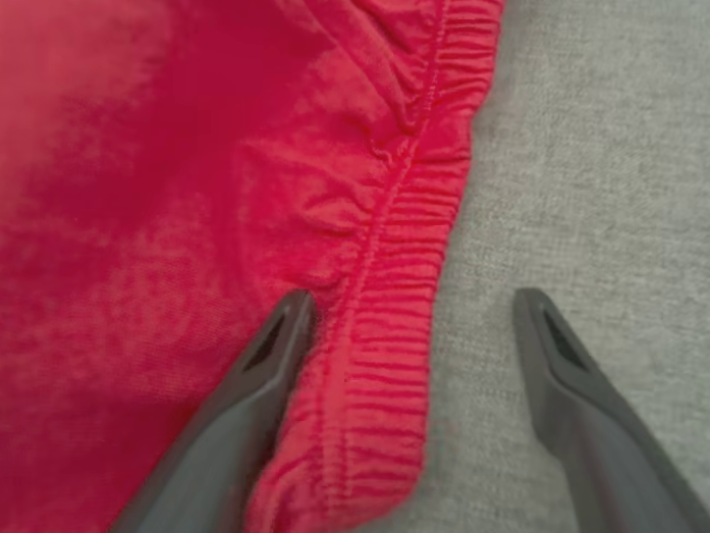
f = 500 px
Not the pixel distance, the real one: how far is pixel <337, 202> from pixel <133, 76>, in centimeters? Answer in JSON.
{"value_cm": 4.7}

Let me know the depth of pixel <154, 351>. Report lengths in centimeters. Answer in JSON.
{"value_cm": 9.6}

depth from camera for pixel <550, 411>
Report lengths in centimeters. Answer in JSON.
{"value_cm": 8.1}

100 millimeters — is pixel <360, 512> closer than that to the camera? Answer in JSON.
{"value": true}

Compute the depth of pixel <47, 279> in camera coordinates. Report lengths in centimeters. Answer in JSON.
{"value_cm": 9.2}

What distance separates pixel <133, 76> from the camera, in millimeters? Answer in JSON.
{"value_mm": 101}

